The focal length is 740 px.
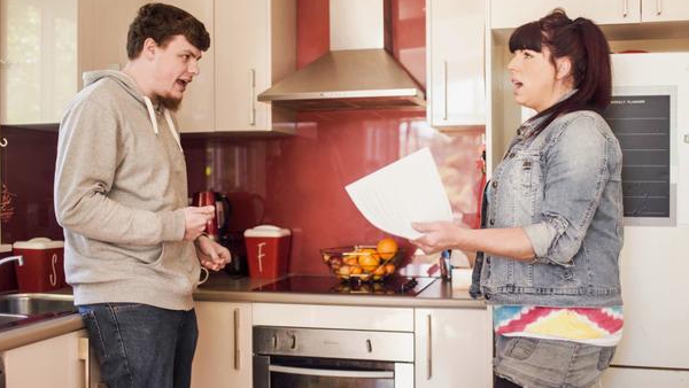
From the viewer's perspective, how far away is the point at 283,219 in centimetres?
312

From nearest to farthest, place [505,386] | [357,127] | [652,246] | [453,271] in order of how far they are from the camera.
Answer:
1. [505,386]
2. [652,246]
3. [453,271]
4. [357,127]

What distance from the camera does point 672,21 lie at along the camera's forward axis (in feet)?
7.40

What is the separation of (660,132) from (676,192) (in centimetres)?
18

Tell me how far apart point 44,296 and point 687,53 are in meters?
2.06

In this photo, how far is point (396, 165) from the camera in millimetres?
1644

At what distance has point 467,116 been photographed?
8.54 ft

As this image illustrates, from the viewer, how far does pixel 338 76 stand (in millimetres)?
2732

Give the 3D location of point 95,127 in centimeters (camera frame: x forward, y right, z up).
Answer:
(171, -57, 15)

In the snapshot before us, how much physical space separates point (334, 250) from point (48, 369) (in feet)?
3.96

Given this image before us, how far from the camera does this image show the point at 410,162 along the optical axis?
1.65m

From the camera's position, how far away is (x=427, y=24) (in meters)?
2.65

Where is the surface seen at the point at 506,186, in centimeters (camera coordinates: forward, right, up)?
(155, 34, 2)

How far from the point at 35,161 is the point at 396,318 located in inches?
55.2

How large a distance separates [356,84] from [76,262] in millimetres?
1234

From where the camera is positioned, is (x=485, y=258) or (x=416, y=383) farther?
(x=416, y=383)

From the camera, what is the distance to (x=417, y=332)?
7.72ft

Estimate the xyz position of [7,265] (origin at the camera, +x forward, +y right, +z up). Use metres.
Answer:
(2.48, -1.13, -0.24)

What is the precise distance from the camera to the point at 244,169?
316cm

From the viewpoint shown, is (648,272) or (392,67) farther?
(392,67)

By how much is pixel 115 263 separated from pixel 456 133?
1.56 metres

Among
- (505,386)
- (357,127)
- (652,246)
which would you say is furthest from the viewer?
(357,127)

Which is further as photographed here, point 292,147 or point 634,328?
point 292,147
